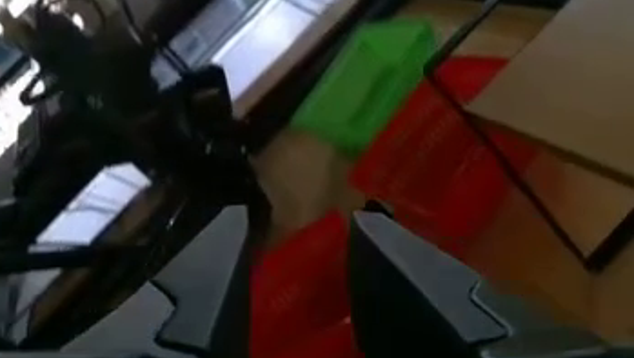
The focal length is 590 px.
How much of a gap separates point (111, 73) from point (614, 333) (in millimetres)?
454

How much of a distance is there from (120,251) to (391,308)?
0.72m

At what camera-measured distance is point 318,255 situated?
51.5 cm

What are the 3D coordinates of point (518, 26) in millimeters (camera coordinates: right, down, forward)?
(203, -157, 618)

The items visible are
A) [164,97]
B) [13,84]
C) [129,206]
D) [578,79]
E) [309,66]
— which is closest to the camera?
[578,79]

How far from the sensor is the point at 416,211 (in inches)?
18.32

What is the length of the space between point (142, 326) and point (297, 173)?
0.64m

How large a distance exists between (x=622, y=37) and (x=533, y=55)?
0.04 meters

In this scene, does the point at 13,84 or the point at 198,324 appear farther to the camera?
the point at 13,84

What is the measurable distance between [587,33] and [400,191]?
23.3 cm

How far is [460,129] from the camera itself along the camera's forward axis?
525 millimetres

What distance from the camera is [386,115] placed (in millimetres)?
579

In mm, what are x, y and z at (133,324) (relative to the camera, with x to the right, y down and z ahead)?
(-20, 15, 62)

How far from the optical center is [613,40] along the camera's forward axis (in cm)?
30.0

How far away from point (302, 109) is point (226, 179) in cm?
15.4

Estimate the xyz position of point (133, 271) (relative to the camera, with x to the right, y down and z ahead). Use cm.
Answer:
(-24.7, 12.4, 78.0)

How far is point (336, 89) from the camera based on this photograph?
663mm

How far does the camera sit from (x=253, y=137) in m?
0.79

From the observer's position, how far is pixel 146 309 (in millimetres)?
65

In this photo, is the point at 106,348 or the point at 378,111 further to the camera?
the point at 378,111

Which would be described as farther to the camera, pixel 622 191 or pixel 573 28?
pixel 622 191

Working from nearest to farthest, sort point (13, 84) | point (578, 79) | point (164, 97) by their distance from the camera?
point (578, 79) < point (164, 97) < point (13, 84)

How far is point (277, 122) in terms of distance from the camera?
2.603 ft
